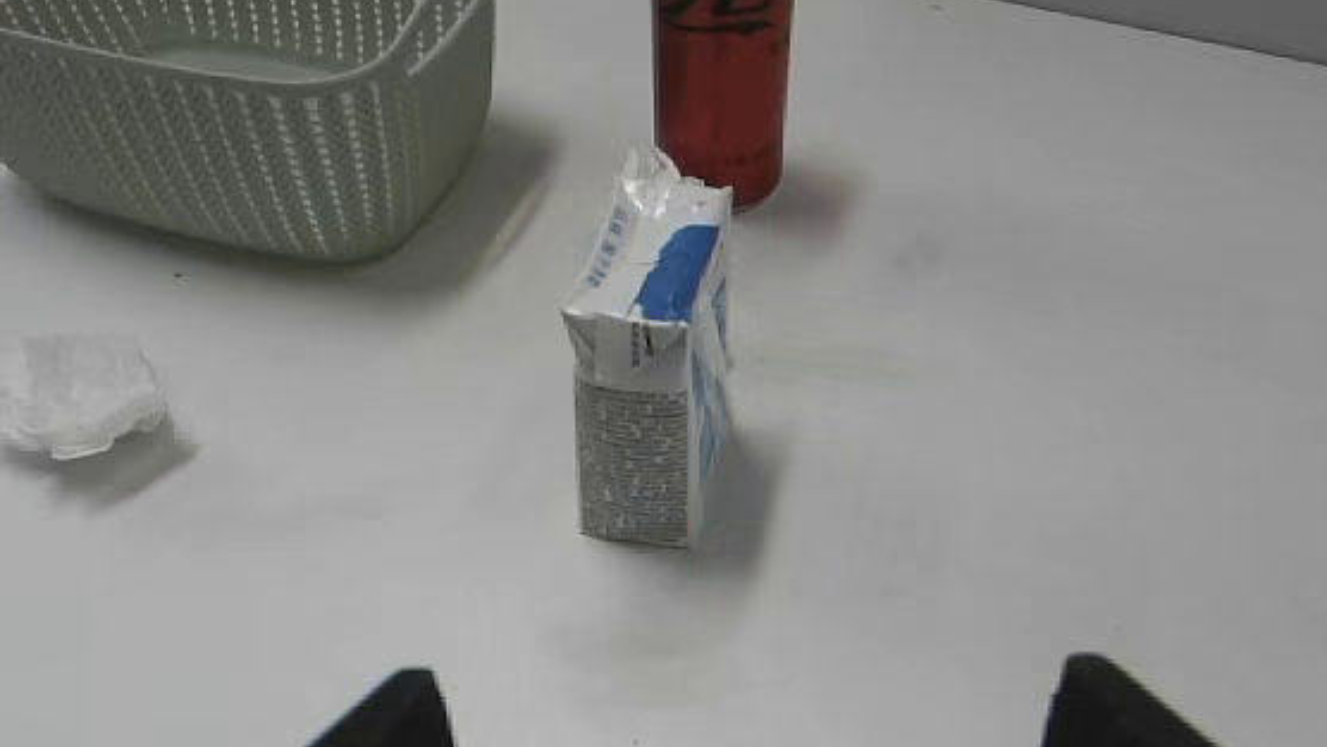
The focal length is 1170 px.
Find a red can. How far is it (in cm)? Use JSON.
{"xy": [719, 34], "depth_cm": 43.6}
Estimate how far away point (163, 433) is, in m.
0.409
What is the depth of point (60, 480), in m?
0.394
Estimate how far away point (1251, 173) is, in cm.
53.5
